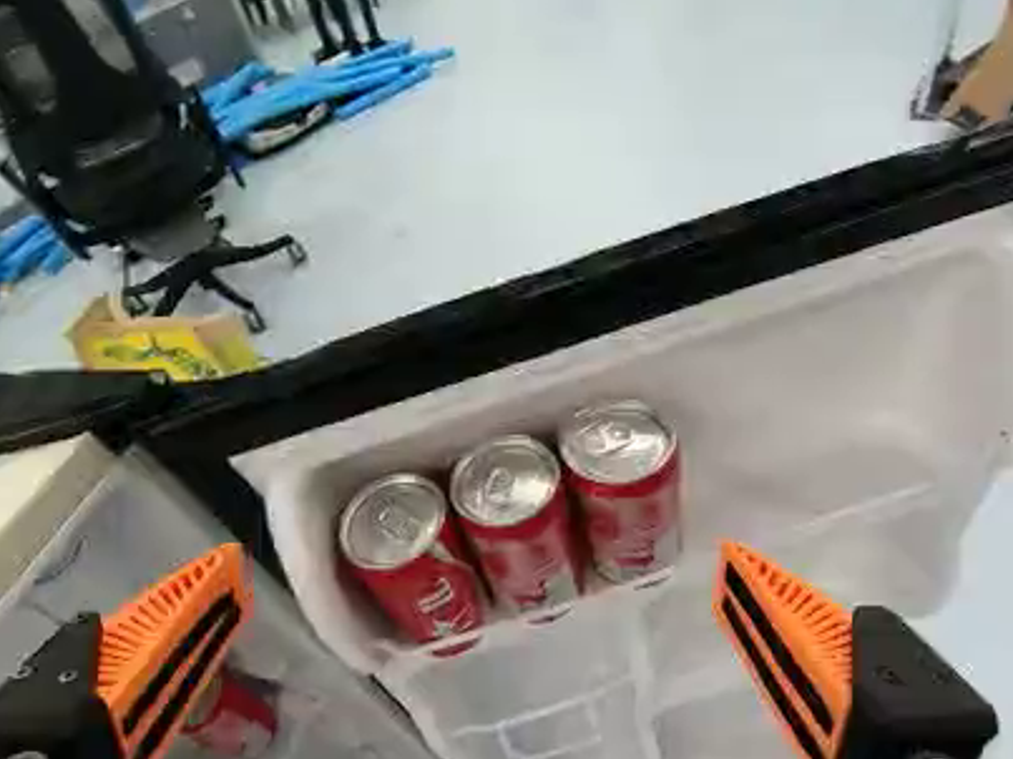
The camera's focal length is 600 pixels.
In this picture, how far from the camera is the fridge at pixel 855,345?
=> 30.4 centimeters
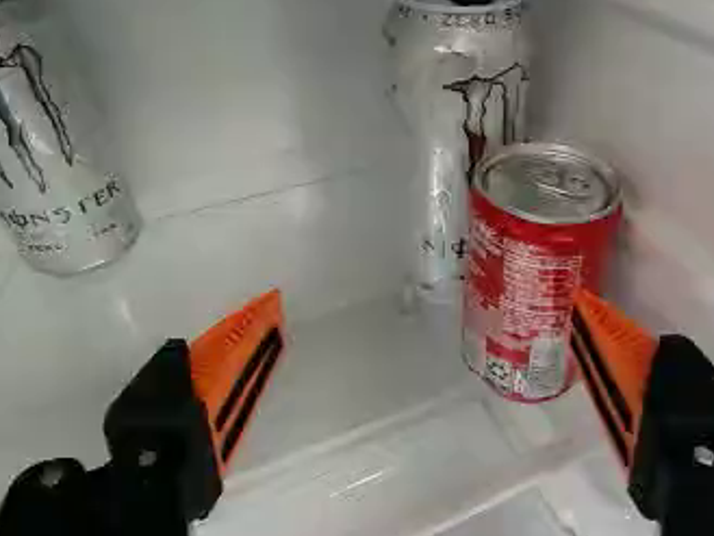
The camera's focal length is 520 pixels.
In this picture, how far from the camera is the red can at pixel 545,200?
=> 18.2 centimeters
